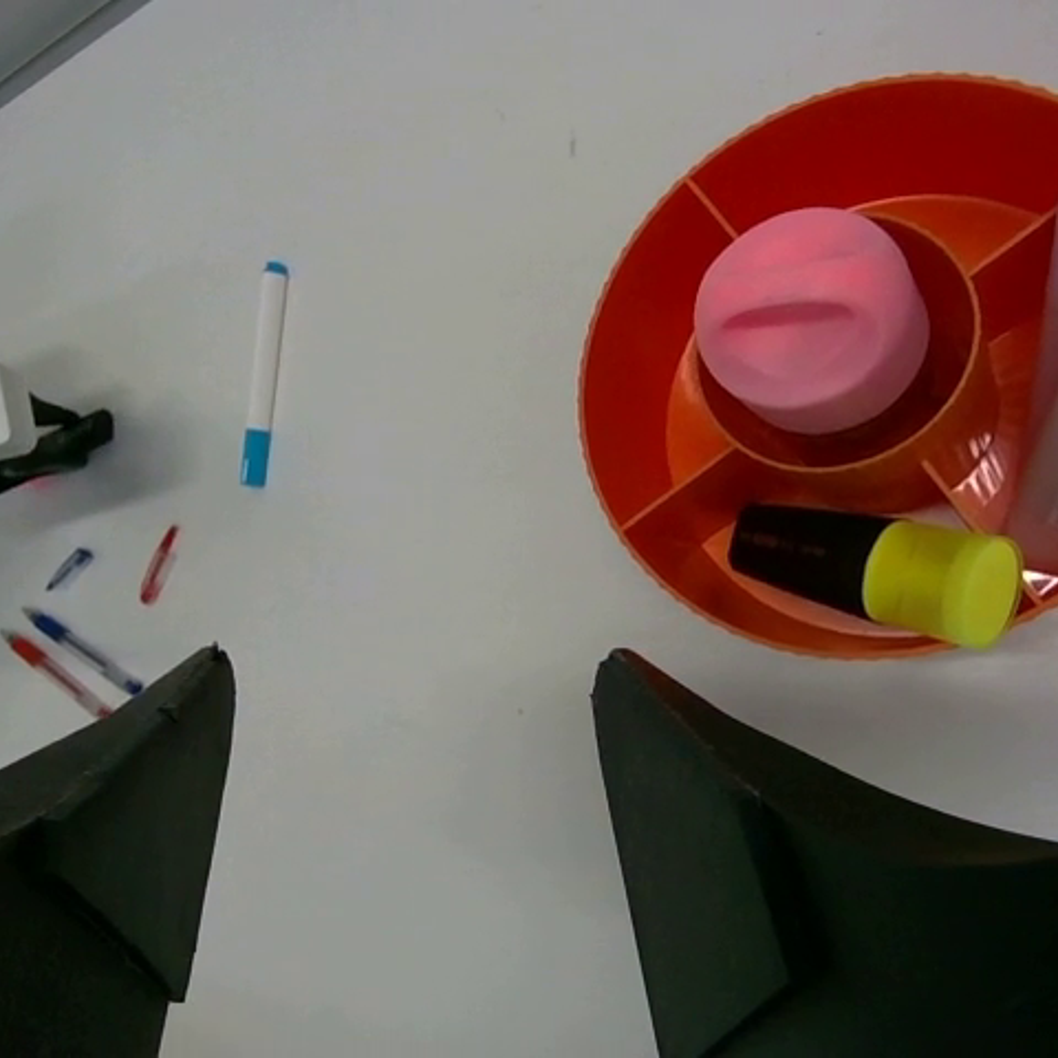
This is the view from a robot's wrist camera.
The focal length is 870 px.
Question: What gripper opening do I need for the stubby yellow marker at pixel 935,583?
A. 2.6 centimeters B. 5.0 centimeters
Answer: A

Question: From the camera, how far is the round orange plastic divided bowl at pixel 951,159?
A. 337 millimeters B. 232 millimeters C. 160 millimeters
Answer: B

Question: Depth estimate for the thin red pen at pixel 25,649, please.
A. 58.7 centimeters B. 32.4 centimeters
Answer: A

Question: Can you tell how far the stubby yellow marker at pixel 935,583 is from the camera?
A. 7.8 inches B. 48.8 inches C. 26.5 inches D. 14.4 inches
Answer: A

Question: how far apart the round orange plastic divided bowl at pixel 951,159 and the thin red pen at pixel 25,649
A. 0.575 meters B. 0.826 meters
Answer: A

